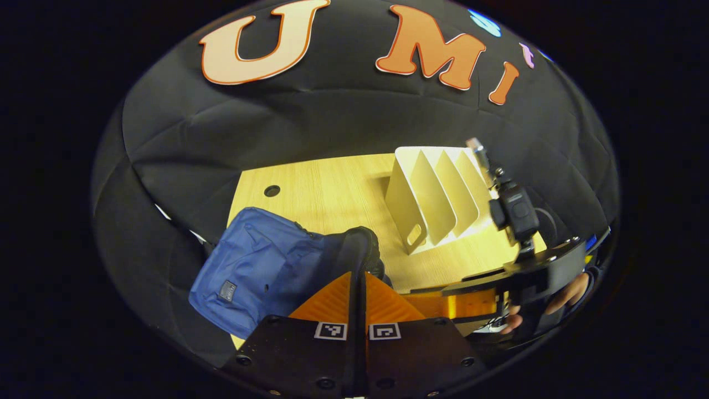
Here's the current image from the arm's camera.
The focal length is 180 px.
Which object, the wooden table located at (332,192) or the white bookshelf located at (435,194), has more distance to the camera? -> wooden table
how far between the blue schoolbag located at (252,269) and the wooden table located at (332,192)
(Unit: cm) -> 36.4
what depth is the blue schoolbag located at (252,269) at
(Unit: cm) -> 27.5
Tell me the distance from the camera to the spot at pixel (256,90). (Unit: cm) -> 31.5
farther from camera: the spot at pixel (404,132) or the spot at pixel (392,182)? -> spot at pixel (404,132)
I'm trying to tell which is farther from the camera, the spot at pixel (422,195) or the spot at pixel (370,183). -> spot at pixel (370,183)
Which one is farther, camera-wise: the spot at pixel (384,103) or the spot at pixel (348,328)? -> spot at pixel (384,103)
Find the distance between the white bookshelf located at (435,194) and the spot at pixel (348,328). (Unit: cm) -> 42.4
